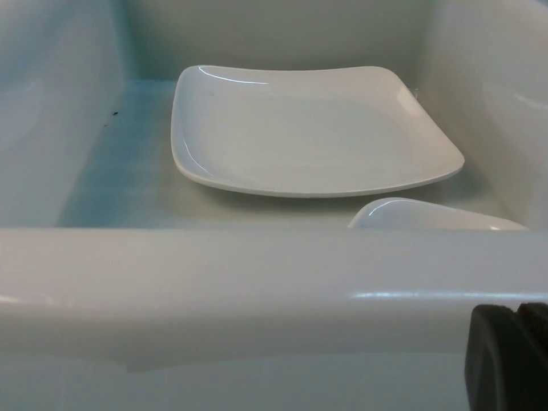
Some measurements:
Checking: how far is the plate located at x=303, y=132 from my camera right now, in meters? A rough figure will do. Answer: 0.50 m
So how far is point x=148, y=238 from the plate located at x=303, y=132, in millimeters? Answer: 382 mm
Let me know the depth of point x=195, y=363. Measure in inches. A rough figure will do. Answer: 5 in
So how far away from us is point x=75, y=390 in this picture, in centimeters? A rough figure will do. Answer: 13 cm
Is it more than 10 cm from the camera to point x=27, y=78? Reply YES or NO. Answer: YES
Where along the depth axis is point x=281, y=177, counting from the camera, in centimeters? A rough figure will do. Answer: 43 cm
